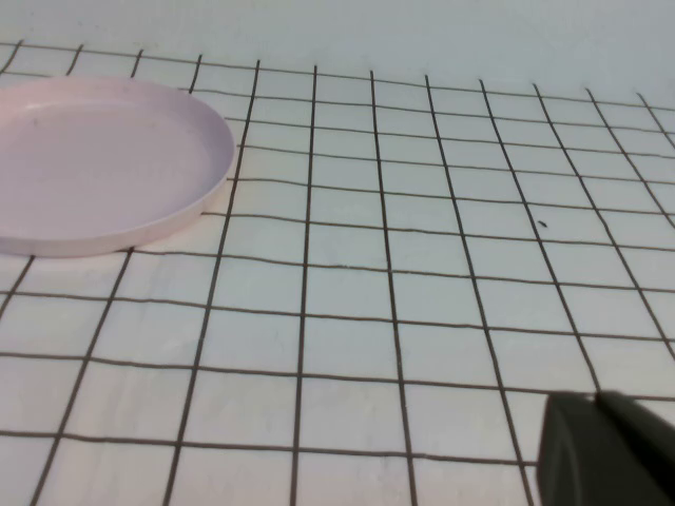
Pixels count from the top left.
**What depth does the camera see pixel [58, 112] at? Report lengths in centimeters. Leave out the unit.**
47.4

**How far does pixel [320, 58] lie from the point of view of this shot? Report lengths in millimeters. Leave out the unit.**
584

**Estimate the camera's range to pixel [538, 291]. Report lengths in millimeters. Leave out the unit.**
402

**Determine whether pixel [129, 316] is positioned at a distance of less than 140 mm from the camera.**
No

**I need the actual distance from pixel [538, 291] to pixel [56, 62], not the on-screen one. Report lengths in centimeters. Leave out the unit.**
42.7

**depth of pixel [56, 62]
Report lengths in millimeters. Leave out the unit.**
538

